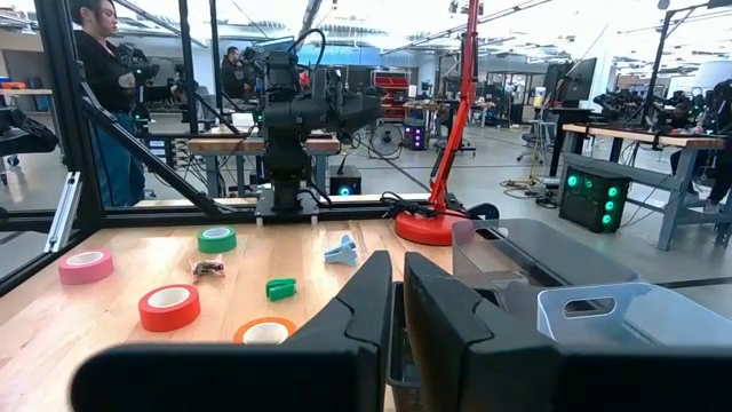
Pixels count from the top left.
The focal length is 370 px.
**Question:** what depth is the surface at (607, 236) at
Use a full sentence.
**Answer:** The z-distance from the camera to the surface at (607, 236) is 3.02 m.

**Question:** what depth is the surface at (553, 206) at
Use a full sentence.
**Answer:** The z-distance from the camera to the surface at (553, 206) is 3.65 m.

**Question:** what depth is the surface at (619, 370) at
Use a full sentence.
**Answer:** The z-distance from the camera to the surface at (619, 370) is 0.03 m.

